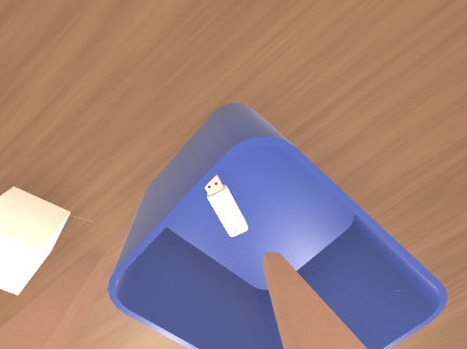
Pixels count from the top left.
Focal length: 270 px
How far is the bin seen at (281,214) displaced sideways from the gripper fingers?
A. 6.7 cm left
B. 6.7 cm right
B
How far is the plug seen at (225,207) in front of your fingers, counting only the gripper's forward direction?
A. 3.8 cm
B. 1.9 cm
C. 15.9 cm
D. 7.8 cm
D
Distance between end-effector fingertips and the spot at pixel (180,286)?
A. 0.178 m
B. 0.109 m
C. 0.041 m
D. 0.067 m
D
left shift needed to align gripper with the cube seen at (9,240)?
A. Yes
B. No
A
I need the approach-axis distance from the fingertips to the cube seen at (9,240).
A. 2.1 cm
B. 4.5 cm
B
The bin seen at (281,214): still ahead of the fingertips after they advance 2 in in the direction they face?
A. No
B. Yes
B
